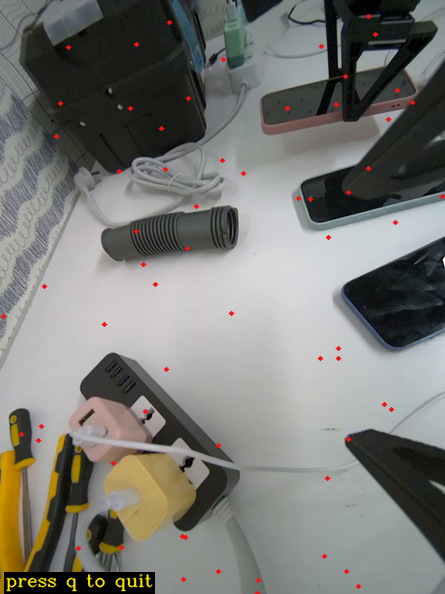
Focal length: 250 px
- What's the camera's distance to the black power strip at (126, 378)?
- approximately 21.9 centimeters
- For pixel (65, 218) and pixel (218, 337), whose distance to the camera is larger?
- pixel (65, 218)
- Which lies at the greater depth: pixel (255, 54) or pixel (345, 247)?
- pixel (255, 54)
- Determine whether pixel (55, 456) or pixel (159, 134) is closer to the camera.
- pixel (55, 456)
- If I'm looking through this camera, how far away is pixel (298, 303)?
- approximately 23.7 centimeters
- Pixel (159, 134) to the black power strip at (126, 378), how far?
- approximately 36.8 centimeters
